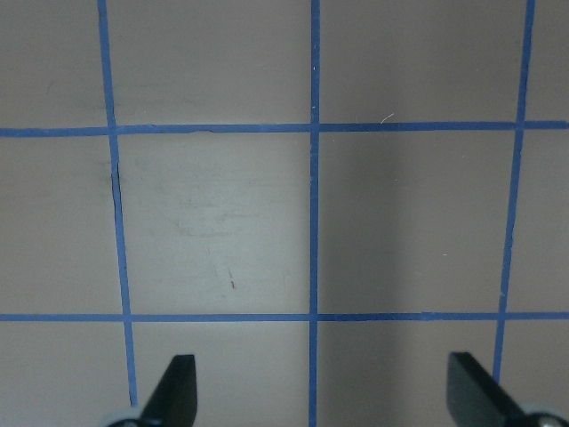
The z-distance from the camera to pixel x=180, y=269 is 0.519 meters.
The depth of pixel x=387, y=53 is 0.469 meters.
Pixel x=522, y=299 sits 0.520 meters from the camera.
The z-distance from the camera to pixel x=422, y=244 is 0.509 meters.
